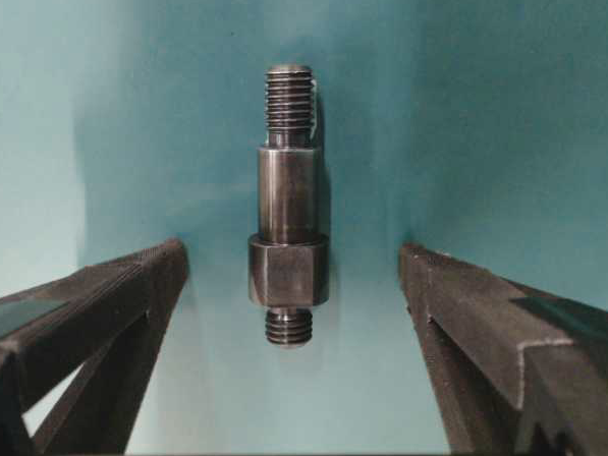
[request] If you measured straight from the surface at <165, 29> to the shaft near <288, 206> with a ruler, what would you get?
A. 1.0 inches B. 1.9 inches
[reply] B.
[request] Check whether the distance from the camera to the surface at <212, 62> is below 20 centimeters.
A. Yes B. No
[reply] A.
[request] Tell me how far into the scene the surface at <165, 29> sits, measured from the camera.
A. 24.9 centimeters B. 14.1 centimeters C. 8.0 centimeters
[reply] B.
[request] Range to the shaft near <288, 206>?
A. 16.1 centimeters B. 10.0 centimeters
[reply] A.
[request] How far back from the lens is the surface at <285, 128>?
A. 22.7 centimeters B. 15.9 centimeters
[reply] B.
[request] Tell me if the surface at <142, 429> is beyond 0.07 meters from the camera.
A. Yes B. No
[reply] A.
